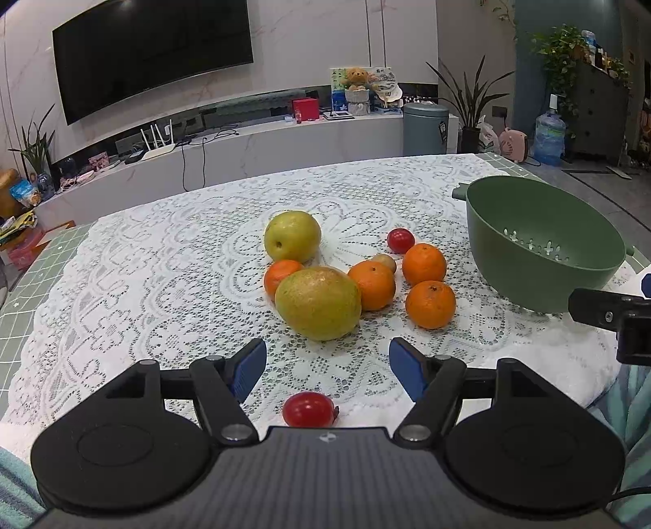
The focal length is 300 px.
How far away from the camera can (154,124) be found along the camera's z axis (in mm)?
1406

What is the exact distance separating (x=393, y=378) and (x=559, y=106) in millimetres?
2703

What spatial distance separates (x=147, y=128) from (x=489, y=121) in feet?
7.783

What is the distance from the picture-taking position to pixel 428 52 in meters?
1.517

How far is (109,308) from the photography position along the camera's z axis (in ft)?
1.005

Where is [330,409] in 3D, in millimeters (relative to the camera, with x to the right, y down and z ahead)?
(2, 91, 186)

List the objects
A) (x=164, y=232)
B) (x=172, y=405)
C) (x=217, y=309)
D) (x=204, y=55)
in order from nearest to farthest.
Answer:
1. (x=172, y=405)
2. (x=217, y=309)
3. (x=164, y=232)
4. (x=204, y=55)

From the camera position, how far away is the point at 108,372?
23.2 centimetres

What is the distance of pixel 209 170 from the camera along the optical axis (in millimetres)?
1466

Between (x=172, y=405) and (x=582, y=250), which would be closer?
(x=172, y=405)

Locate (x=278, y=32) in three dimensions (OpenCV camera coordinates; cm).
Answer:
(-27.3, -134.5, 130.1)

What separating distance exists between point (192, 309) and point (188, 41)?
1.631 metres

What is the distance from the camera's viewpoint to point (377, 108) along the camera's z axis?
1625mm

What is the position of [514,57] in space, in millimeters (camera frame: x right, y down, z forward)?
(1433, -1647, 1555)

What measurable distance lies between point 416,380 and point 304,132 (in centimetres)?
157.8

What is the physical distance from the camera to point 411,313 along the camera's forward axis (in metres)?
0.252

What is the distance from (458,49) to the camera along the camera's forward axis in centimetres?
150.7

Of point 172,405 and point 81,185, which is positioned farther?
point 81,185

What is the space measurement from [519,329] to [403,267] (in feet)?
0.432

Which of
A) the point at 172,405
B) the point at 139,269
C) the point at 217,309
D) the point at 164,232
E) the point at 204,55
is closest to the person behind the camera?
the point at 172,405

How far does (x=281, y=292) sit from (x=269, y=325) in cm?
5.3

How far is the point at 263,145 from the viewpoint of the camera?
4.803 ft

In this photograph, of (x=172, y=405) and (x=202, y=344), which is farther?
(x=202, y=344)
